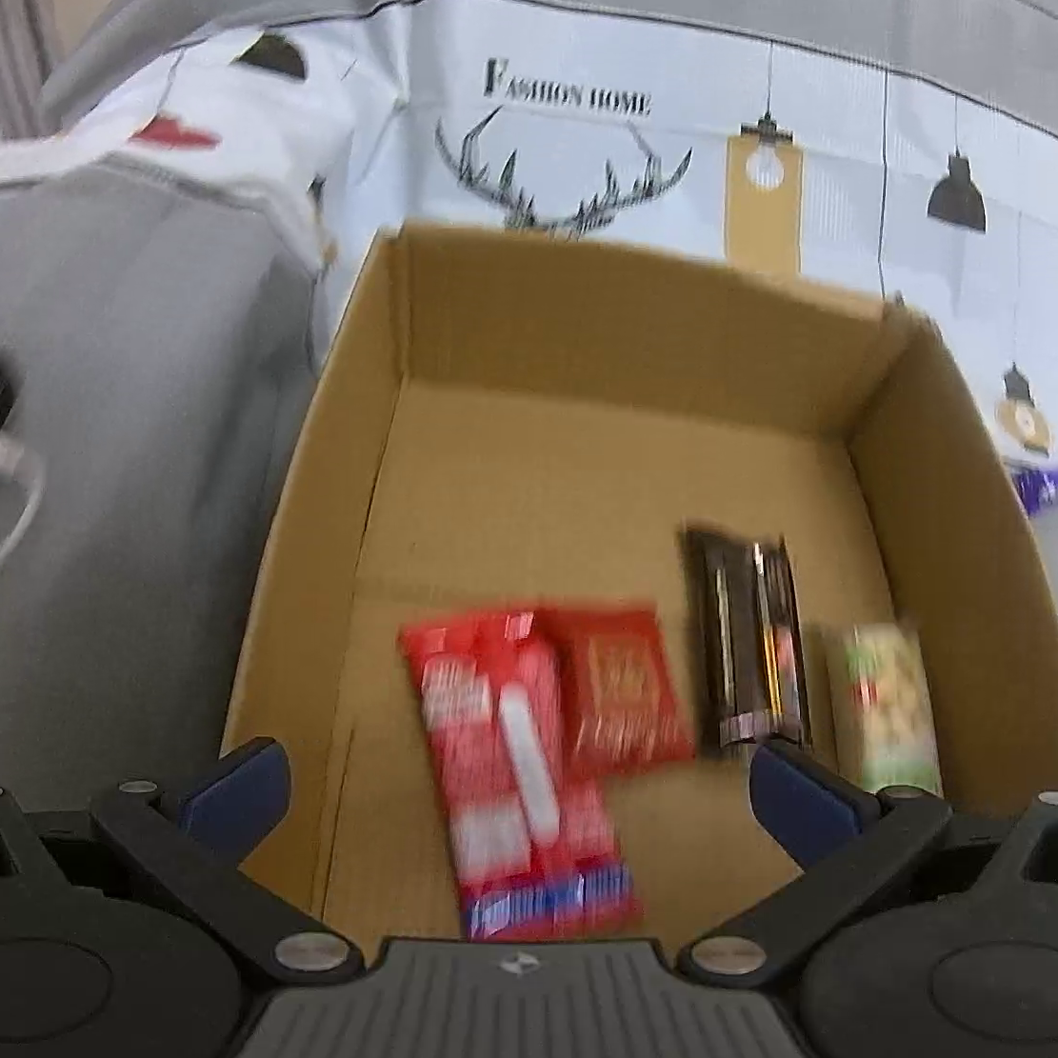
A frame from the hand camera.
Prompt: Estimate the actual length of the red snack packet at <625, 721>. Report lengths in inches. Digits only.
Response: 2.8

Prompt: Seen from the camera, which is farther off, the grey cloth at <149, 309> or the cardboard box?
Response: cardboard box

